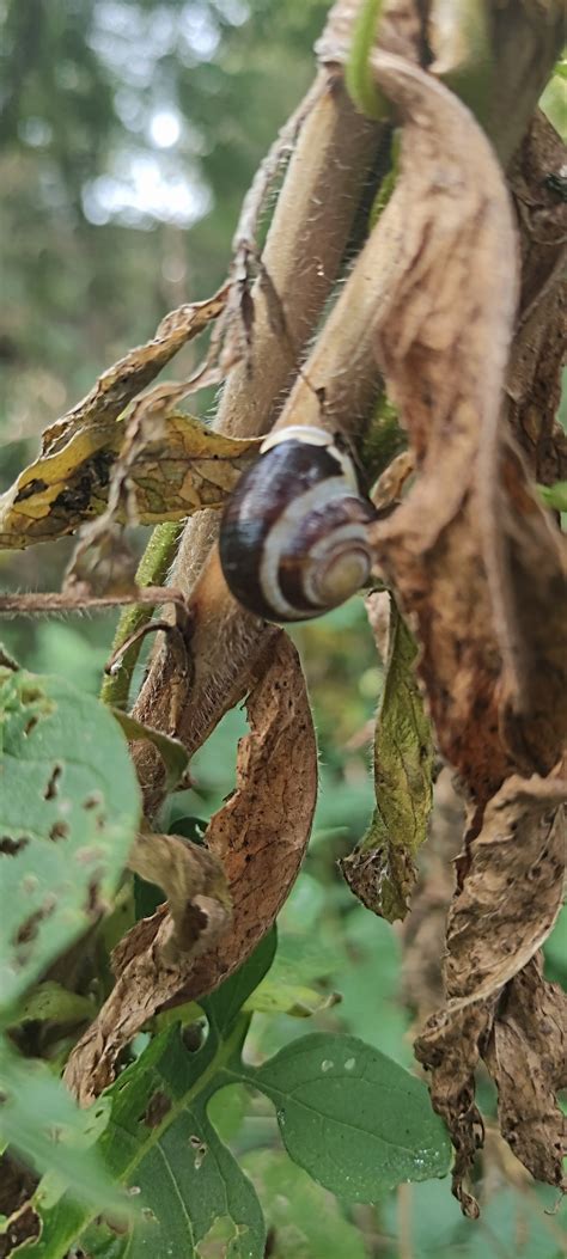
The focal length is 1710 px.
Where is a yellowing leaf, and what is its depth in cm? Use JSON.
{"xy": [395, 784], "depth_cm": 19.2}
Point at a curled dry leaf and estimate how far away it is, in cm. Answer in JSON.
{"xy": [232, 850], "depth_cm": 19.0}
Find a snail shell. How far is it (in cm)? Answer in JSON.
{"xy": [298, 527], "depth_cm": 18.7}
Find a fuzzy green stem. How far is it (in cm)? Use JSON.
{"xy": [139, 611], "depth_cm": 19.9}
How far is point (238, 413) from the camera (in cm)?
19.0
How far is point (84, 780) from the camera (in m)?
0.155
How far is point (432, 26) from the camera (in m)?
0.169
